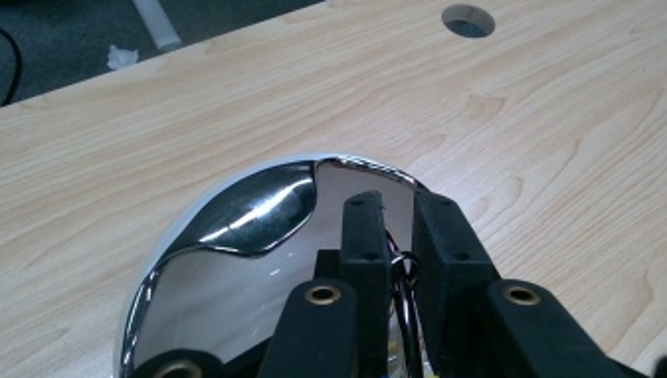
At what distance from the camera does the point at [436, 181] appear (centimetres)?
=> 28.9 cm
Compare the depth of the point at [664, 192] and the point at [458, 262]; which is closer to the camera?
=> the point at [458, 262]
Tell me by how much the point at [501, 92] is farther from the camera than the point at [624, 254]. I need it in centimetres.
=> 7.7 cm
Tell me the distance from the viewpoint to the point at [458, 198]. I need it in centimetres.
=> 28.1 cm
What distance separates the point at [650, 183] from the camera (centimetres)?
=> 29.6 cm
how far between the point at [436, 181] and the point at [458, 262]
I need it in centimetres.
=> 22.0 cm
